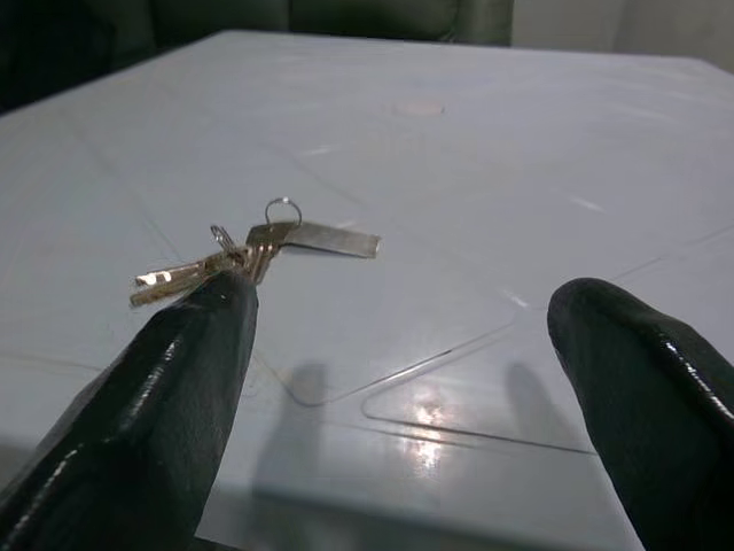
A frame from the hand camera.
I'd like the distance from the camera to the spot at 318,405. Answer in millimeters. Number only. 164
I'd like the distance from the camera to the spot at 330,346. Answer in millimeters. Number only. 188
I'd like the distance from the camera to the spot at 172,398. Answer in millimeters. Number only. 63
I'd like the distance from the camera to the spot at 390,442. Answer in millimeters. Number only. 151
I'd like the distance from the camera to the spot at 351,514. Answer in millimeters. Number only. 140
